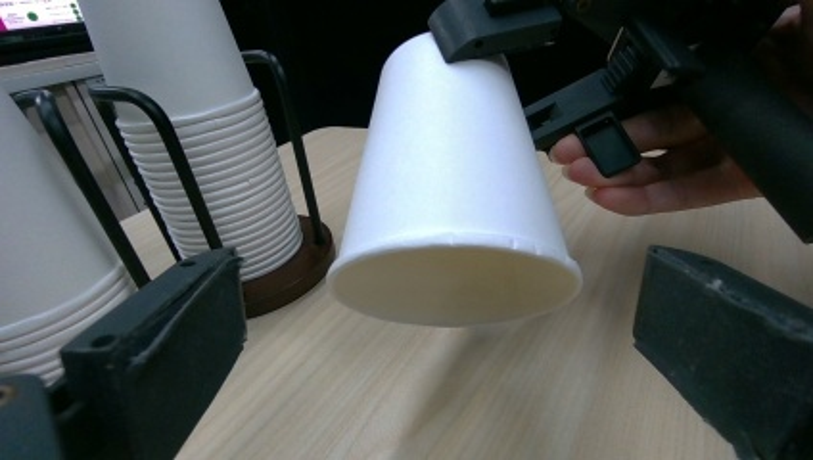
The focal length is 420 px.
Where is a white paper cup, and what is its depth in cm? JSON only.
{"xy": [453, 259], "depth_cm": 10.7}
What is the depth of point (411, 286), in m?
0.121
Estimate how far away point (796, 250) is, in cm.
23.0
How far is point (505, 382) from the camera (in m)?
0.176
